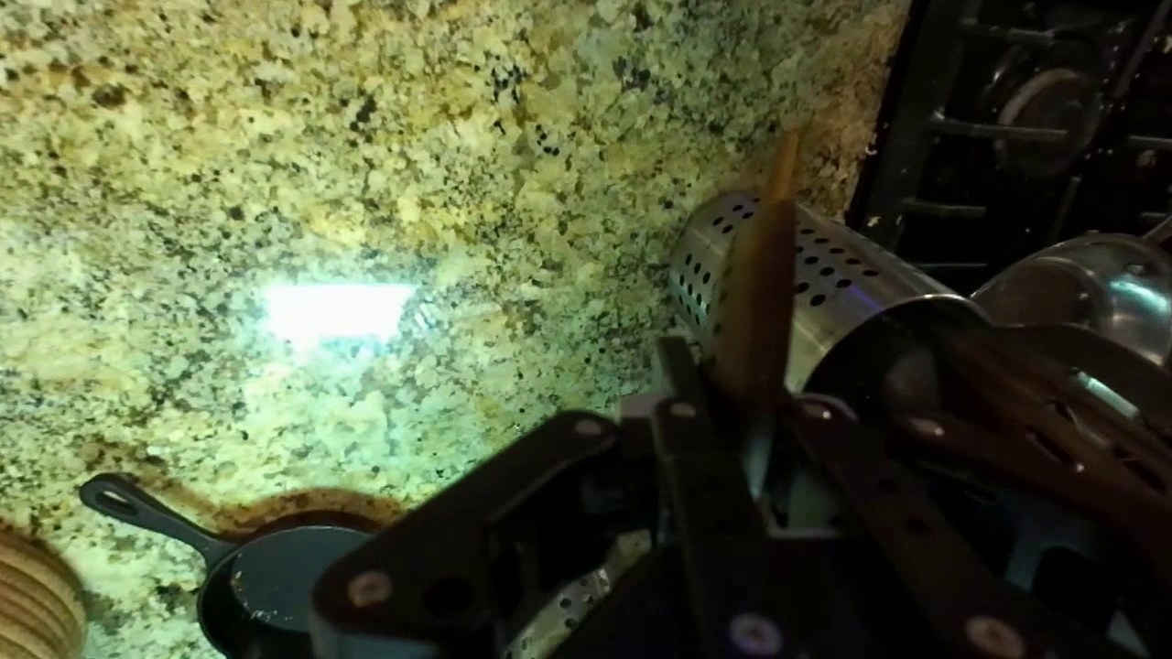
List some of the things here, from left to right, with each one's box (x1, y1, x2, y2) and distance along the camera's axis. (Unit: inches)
1. round wooden object: [0, 532, 85, 659], 17.4 in
2. small black skillet: [80, 473, 377, 659], 20.3 in
3. perforated metal utensil holder: [669, 192, 981, 392], 13.5 in
4. brown slotted spatula: [707, 129, 798, 416], 5.3 in
5. black gas stove: [847, 0, 1172, 292], 19.1 in

